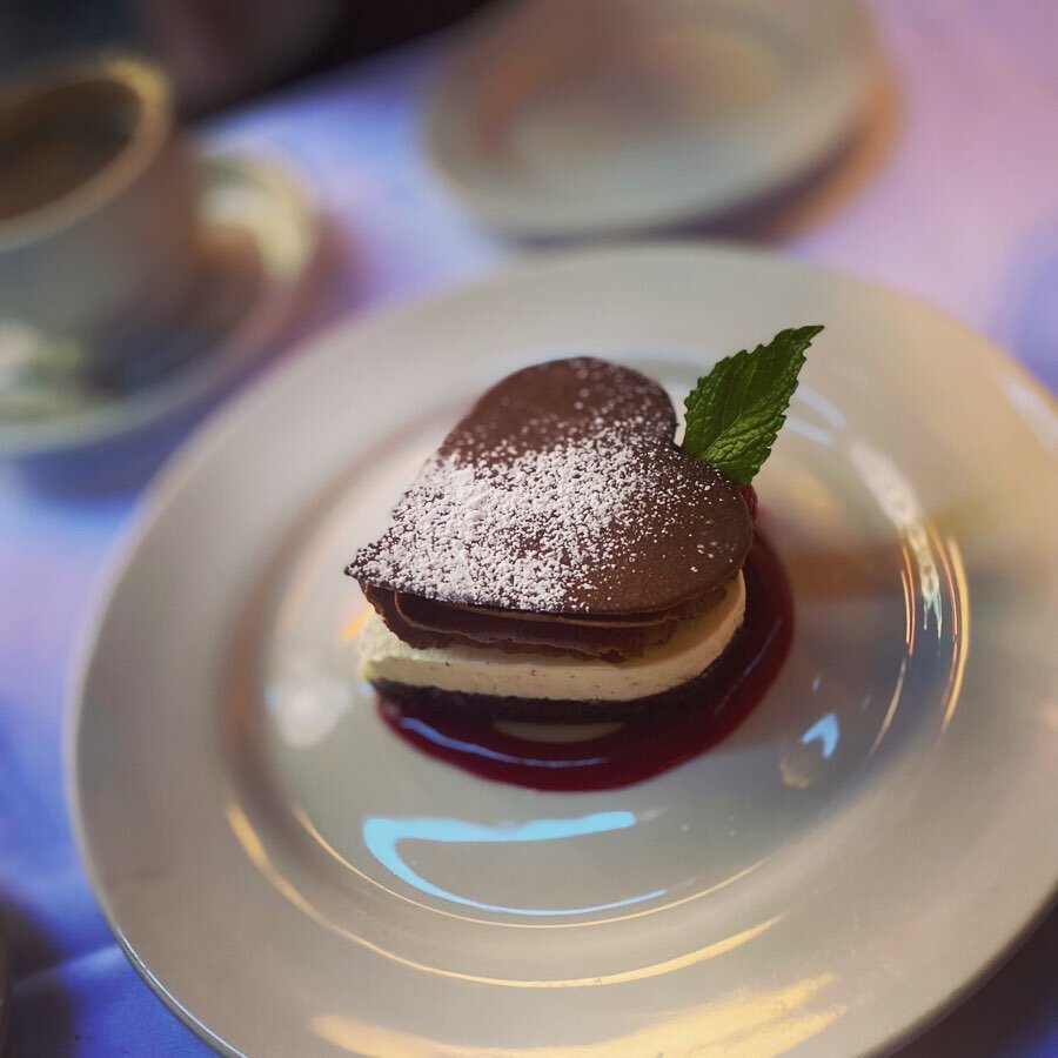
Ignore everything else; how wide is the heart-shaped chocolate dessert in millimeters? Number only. 83
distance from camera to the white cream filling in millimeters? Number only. 347
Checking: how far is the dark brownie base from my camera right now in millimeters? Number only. 358
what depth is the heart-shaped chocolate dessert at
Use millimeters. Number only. 335
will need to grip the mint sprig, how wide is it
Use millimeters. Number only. 19
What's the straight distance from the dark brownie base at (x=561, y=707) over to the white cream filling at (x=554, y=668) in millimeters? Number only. 14
